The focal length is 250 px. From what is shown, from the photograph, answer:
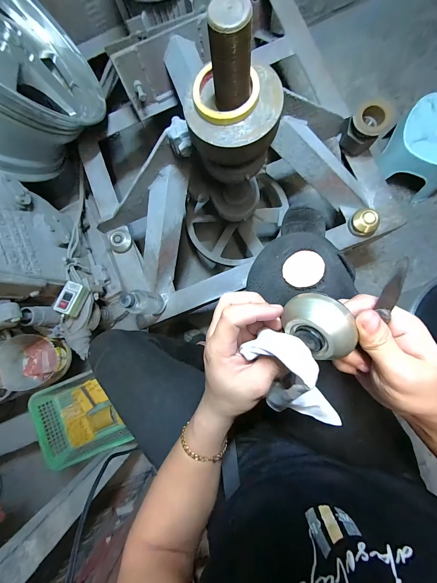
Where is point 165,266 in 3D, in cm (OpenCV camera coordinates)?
(-13.9, -6.6, 65.3)

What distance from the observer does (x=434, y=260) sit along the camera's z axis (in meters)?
0.881

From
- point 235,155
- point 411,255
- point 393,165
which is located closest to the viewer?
point 235,155

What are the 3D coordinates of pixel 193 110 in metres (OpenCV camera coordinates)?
(-0.037, -0.269, 0.372)

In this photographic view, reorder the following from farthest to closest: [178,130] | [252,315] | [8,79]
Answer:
[8,79]
[178,130]
[252,315]

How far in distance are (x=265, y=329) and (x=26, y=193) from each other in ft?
2.349

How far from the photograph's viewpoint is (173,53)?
24.47 inches

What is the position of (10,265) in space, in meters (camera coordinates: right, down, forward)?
(-0.431, -0.054, 0.517)

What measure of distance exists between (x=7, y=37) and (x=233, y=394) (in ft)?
2.858

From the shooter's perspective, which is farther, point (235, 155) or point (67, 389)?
point (67, 389)

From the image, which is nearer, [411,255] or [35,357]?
[35,357]

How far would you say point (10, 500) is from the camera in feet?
3.119

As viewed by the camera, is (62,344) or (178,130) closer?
(178,130)

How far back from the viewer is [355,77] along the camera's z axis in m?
0.957

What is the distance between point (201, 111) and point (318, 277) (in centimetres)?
29.8

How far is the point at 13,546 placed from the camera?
38.9cm

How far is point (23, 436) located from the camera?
2.994 ft

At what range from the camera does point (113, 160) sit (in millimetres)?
1023

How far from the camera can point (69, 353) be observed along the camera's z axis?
0.722 meters

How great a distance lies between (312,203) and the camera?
3.009 feet

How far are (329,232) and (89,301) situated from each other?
0.682 metres

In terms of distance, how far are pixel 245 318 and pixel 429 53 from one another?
4.445 feet

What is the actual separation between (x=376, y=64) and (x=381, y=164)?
18.31 inches
